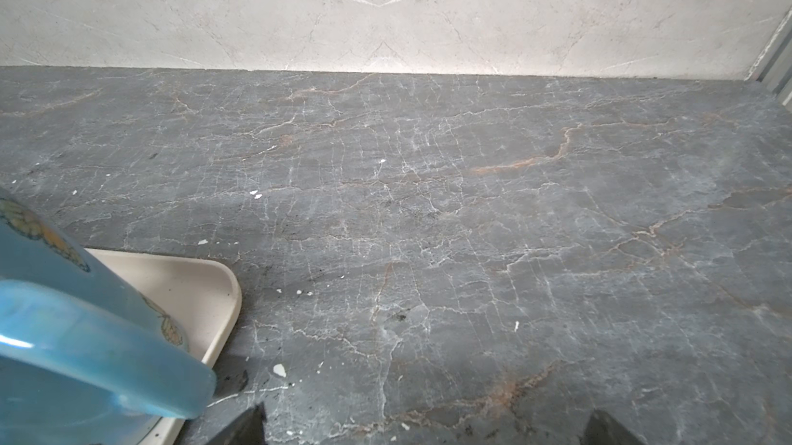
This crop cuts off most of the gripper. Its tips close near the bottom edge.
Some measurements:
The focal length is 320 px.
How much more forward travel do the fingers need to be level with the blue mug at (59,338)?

0.8 cm

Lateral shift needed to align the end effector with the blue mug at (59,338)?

Left: 10.7 cm

